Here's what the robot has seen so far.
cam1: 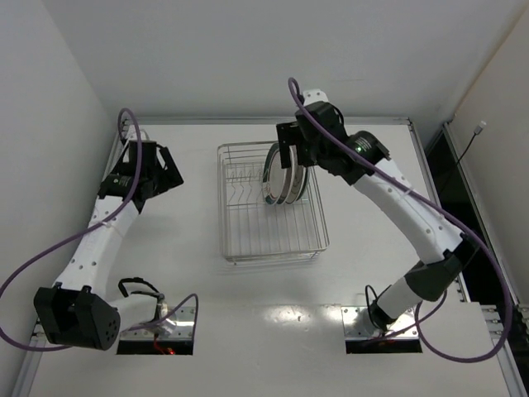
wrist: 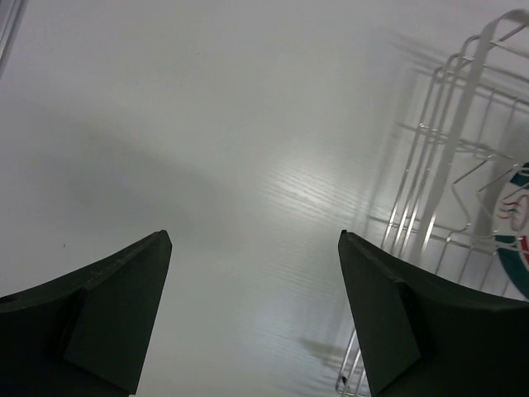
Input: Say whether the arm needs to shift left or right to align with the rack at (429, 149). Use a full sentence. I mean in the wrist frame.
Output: The lateral correction needed for the rack at (429, 149) is to the right.
